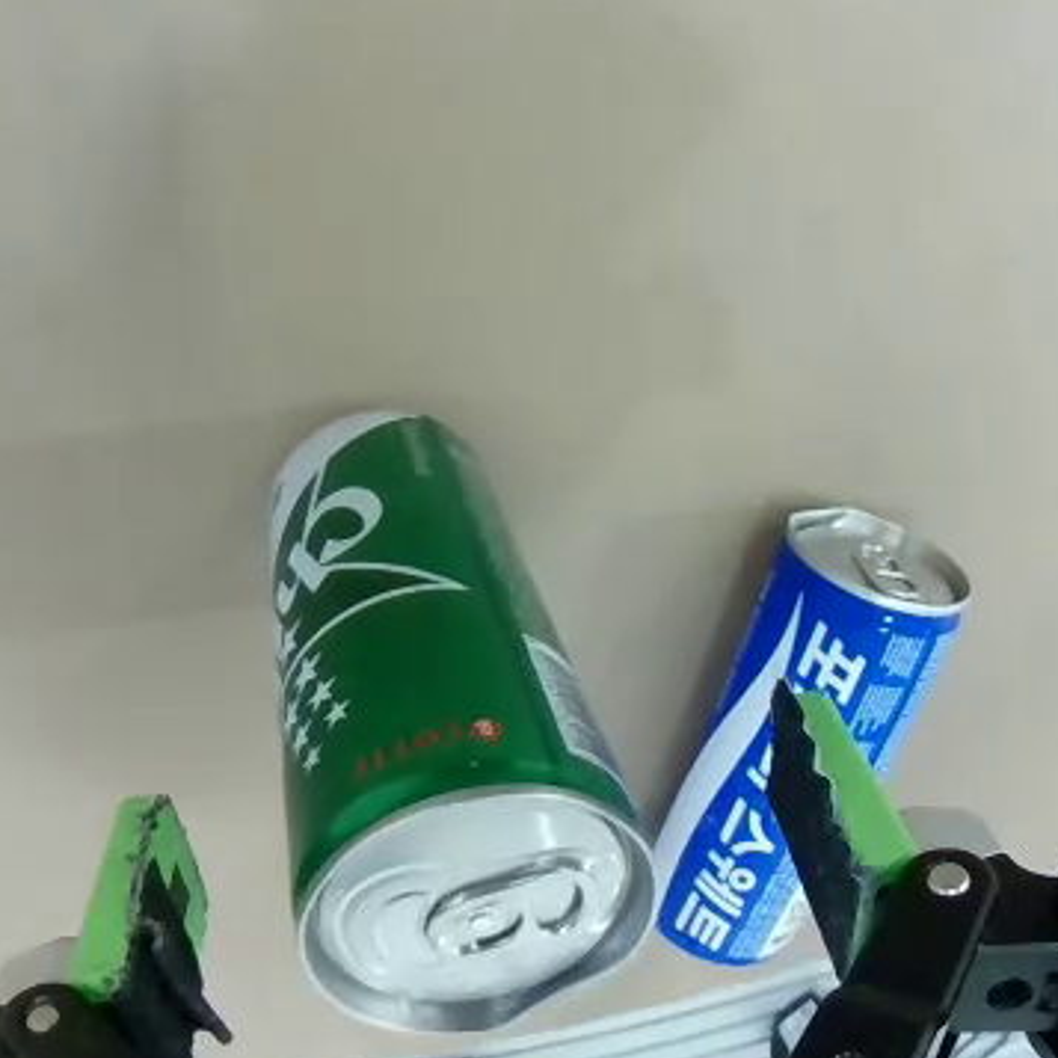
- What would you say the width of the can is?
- 48 millimeters
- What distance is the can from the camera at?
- 153 millimeters
